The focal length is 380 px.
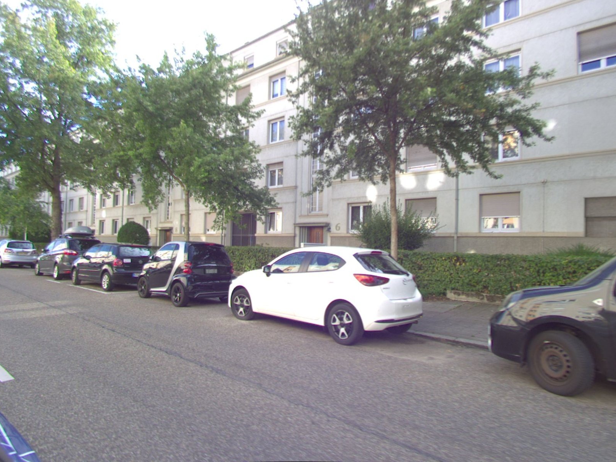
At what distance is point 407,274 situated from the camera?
19.6ft

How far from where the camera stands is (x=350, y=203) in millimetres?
21701

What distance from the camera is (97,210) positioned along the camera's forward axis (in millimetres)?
44797

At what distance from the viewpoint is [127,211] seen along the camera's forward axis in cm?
3981

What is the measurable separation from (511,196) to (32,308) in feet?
56.3

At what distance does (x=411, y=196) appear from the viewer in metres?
19.4

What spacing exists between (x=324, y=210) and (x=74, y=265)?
1370cm

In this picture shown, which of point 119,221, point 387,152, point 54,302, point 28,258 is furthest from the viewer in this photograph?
point 119,221

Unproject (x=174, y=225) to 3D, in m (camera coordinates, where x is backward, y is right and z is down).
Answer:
(-33.68, -11.76, -0.48)

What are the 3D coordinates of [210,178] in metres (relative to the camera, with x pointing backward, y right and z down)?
(-17.97, -4.56, -2.41)

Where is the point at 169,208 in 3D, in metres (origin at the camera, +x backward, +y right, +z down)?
(-35.19, -12.74, -2.03)

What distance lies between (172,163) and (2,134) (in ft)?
54.6

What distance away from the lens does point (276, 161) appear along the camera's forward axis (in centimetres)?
2576

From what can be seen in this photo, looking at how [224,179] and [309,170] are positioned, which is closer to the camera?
[224,179]

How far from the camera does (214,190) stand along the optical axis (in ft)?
55.8

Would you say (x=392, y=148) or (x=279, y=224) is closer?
(x=392, y=148)

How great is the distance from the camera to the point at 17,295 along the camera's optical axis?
981 cm

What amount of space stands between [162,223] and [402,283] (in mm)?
33122

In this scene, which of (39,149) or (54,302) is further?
(39,149)

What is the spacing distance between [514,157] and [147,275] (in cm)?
1523

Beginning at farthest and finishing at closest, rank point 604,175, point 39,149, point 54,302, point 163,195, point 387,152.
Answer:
point 39,149, point 163,195, point 604,175, point 387,152, point 54,302

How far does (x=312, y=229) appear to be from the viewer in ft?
79.3

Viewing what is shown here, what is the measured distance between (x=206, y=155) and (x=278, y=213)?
441 inches
